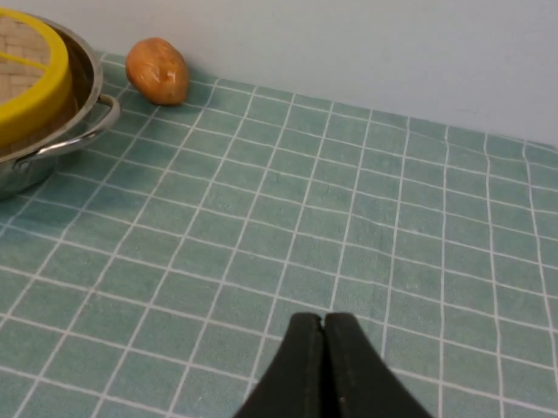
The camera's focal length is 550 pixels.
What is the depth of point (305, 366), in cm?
9.2
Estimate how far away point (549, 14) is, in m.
0.562
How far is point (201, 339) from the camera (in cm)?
43.0
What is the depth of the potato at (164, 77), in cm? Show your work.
Actual span ~ 8.1 cm
Endpoints: (133, 46), (185, 98)
Span in pixels = sqrt((185 - 133)**2 + (98 - 46)**2) = 74 px
Depth = focal length * actual span / span in pixels = 550 * 8.1 / 74 = 60.2 cm
